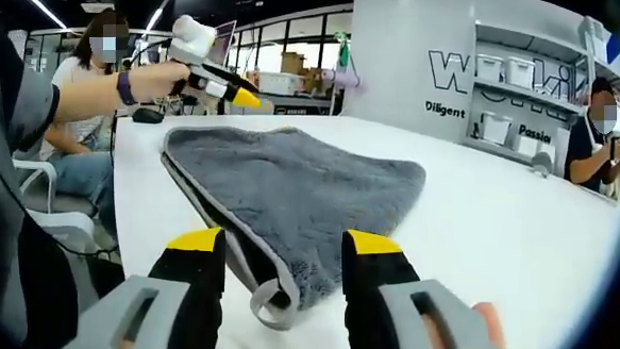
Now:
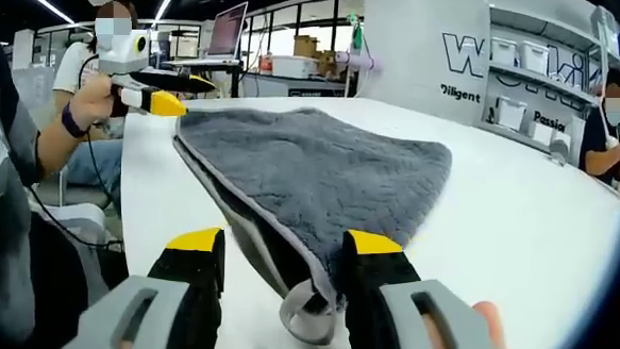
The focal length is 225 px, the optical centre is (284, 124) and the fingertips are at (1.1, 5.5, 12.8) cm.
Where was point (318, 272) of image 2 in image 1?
[284, 273]
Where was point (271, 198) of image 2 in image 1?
[249, 212]
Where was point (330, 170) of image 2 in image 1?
[305, 188]
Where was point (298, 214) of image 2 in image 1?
[270, 226]
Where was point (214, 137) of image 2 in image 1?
[199, 155]
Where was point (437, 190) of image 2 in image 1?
[406, 208]
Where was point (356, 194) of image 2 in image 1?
[327, 210]
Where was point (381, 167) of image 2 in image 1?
[353, 186]
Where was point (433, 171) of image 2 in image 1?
[404, 190]
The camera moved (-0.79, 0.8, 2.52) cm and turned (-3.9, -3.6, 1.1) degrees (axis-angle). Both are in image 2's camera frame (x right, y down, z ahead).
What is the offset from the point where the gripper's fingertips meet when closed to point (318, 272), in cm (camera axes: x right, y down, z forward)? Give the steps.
In image 1: (284, 273)
Lens distortion: too large to triangulate
Depth ≈ 9.3 cm
Right of the camera ≈ 1.7 cm
Down from the camera ≈ 7.3 cm
Offset = (right, down, depth) − fingertips = (1.7, 7.3, 9.3) − (1.1, 5.5, 12.8) = (0.6, 1.8, -3.5) cm
Would the fingertips close on that exact spot? maybe
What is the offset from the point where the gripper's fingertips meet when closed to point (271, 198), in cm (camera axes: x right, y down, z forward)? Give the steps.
In image 1: (249, 212)
Lens distortion: small
Corrected for the turn = (249, 212) rotated by (3.9, 3.6, -1.1) degrees = (266, 195)
Shift in x = 266 − 271 = -5 px, too small to triangulate
Depth ≈ 16.4 cm
Right of the camera ≈ -1.0 cm
Down from the camera ≈ 5.6 cm
Offset = (right, down, depth) − fingertips = (-1.0, 5.6, 16.4) − (1.1, 5.5, 12.8) = (-2.1, 0.1, 3.6) cm
Would the fingertips close on that exact spot? no
